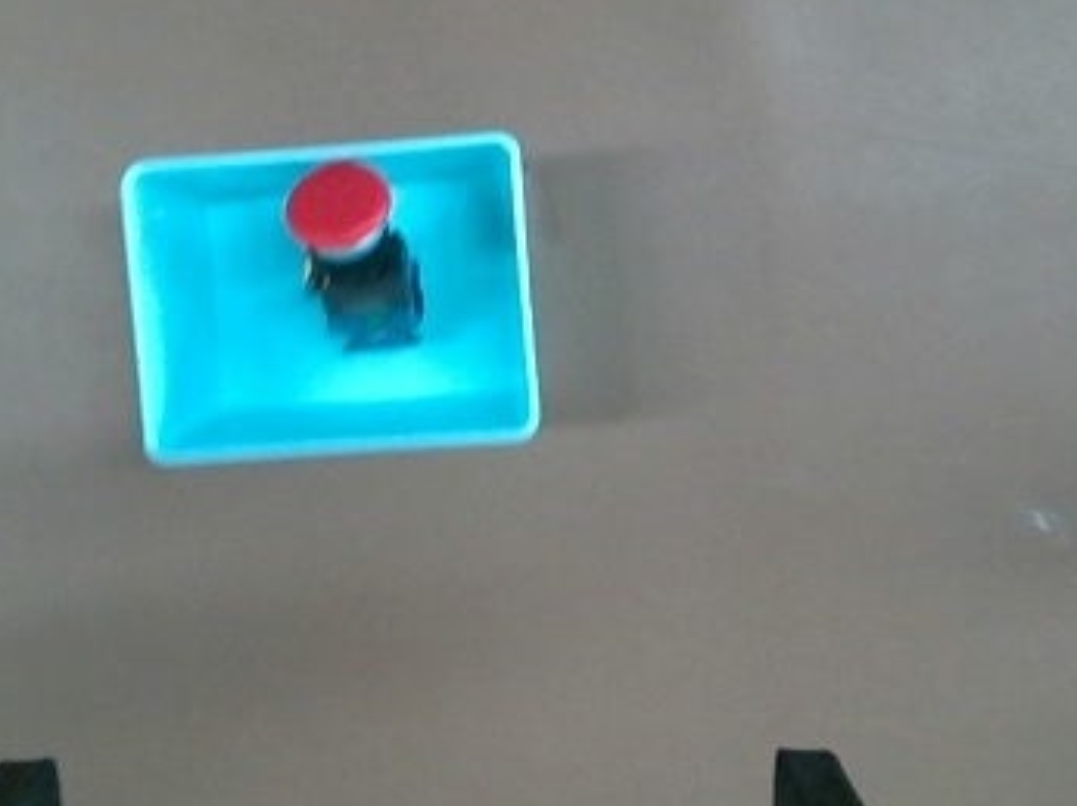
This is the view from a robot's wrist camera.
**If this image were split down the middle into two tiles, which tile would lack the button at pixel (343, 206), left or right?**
right

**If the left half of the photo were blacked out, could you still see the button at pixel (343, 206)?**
no

